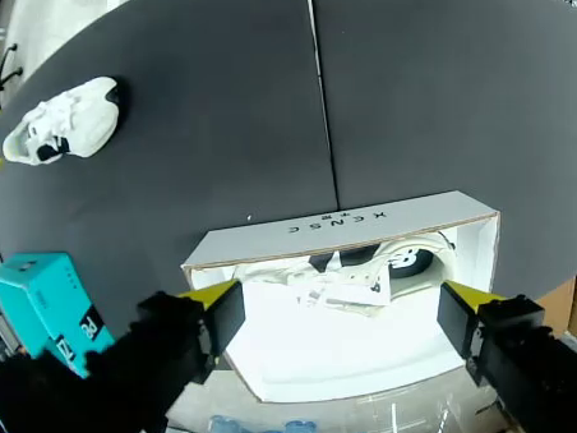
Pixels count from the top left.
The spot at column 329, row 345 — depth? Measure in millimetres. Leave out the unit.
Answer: 437
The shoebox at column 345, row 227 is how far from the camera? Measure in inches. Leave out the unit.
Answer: 12.1
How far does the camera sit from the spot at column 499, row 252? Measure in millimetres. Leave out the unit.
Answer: 368
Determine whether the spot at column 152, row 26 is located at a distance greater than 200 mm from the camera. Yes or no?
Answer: Yes.
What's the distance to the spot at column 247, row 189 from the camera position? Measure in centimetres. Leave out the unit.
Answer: 36.1
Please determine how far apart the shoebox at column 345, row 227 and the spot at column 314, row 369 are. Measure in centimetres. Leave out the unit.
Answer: 29.8
